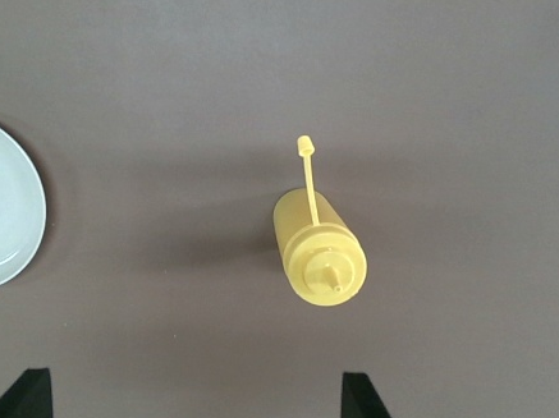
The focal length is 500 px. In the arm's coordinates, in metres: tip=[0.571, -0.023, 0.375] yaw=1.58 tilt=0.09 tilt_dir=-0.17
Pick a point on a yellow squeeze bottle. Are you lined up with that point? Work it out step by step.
Yellow squeeze bottle: pixel (322, 253)
Going straight down, the gripper lands at: (225, 188)
Error right in the picture ≈ 0.077 m
Error up in the picture ≈ -0.022 m
Picture right, in the arm's axes = (cos(yaw), sin(yaw)) = (cos(1.58), sin(1.58)) = (-0.009, 1.000)
Picture up, in the arm's axes = (-sin(yaw), cos(yaw)) = (-1.000, -0.009)
Move = error right · picture right + error up · picture up = 0.077 · (-0.009, 1.000) + (-0.022) · (-1.000, -0.009) = (0.021, 0.077) m
Target = tip + move = (0.571, -0.023) + (0.021, 0.077) = (0.592, 0.054) m
Distance to move = √(0.021² + 0.077²) = 0.080 m
Lined up (within 0.02 m)? 0.080 ≥ 0.02, so no
